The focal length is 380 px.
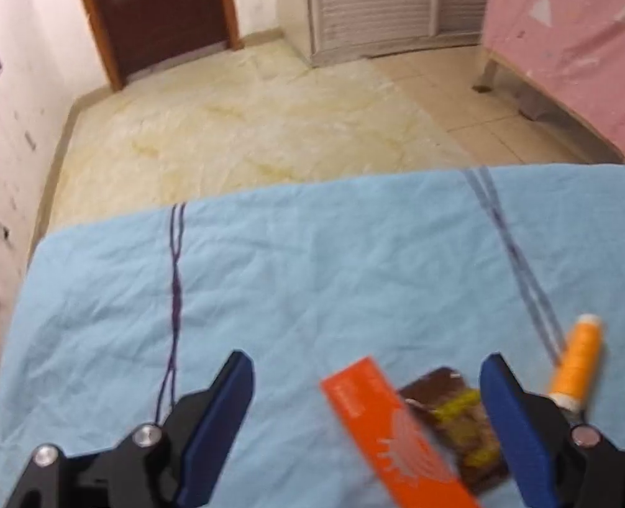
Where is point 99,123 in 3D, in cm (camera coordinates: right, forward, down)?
(-126.8, 189.8, -75.4)

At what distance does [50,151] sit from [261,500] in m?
2.116

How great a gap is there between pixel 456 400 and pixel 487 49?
6.088 feet

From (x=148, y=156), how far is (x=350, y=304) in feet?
5.495

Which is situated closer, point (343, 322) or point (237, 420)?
point (237, 420)

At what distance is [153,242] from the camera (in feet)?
0.785

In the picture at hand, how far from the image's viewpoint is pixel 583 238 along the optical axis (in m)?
0.208

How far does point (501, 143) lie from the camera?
1430 millimetres

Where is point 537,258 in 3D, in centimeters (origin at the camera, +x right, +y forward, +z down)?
(13.4, 20.3, 0.2)

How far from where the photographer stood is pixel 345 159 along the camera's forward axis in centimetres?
142.8

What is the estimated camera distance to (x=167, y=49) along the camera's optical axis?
6.911 ft

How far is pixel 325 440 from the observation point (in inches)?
6.18

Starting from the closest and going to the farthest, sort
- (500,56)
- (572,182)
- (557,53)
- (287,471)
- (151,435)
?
(151,435), (287,471), (572,182), (557,53), (500,56)

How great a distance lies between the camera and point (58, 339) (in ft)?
0.649

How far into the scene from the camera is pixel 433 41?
6.561ft

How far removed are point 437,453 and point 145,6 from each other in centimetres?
257.5

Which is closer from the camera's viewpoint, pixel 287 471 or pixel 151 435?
pixel 151 435

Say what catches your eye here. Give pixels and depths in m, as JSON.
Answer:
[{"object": "orange box", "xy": [406, 450], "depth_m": 0.130}, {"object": "blue cloth", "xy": [336, 261], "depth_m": 0.215}]
